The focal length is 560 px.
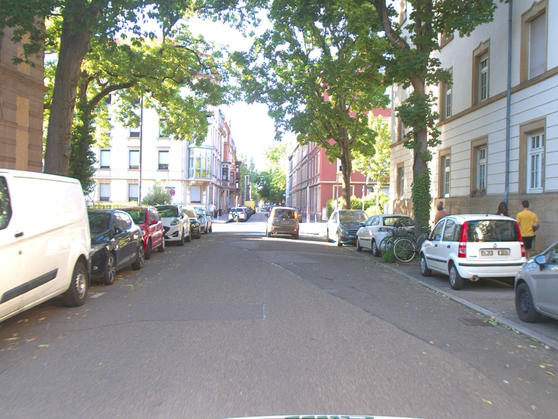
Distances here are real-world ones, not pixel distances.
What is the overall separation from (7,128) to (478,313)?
22270mm

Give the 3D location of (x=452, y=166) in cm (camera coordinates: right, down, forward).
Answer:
(707, -168, 2273)

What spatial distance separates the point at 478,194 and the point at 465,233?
8.72 m

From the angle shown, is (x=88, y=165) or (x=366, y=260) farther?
(x=88, y=165)

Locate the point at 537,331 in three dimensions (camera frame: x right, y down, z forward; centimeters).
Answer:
(353, 158, 756)

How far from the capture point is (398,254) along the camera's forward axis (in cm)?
1669

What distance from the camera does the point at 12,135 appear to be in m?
25.1

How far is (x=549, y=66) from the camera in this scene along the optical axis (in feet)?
49.1

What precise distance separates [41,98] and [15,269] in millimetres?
23664

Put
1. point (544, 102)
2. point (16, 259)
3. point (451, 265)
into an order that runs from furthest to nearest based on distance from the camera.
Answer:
point (544, 102)
point (451, 265)
point (16, 259)

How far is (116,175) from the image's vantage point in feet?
201

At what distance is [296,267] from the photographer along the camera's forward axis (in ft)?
46.3

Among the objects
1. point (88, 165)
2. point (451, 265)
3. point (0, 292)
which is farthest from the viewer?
point (88, 165)

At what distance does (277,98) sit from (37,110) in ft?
38.5

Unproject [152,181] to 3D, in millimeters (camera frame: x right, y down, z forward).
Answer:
(-13457, -2839, 60537)

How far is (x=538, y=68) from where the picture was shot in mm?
15969

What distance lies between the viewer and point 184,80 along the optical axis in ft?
96.8

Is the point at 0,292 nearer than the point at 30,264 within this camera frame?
Yes

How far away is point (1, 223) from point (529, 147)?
47.9 ft

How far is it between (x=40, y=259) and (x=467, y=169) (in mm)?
17118

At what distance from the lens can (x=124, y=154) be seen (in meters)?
60.9

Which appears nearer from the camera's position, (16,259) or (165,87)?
(16,259)

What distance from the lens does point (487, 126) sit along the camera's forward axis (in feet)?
62.8
